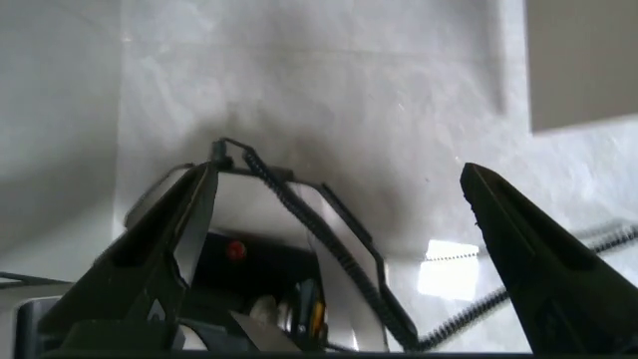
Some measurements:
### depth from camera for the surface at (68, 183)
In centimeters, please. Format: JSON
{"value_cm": 73.2}

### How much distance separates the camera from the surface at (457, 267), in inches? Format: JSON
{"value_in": 27.0}

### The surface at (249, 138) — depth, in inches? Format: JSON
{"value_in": 29.0}

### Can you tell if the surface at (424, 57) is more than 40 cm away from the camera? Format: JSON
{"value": true}

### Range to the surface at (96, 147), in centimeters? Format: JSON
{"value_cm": 77.9}

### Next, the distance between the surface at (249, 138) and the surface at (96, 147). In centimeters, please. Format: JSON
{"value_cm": 38.3}

